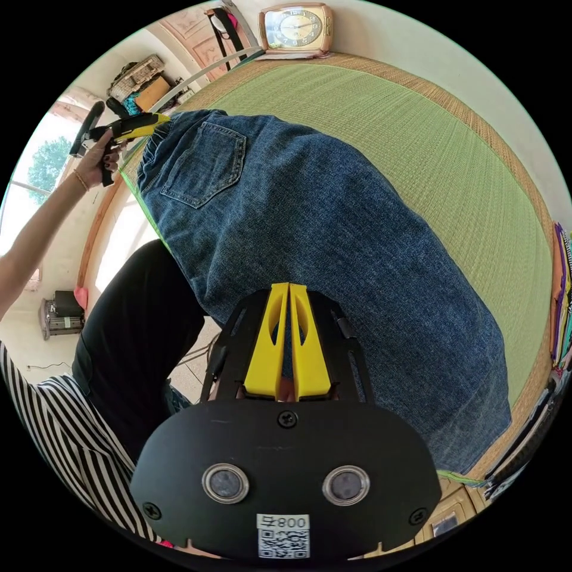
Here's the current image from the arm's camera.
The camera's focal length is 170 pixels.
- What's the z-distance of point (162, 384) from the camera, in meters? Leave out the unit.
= 0.247
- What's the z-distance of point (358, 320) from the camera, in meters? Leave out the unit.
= 0.173
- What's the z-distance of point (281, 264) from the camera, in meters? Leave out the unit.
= 0.191
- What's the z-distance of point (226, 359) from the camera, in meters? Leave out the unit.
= 0.068
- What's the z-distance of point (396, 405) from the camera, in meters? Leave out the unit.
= 0.152
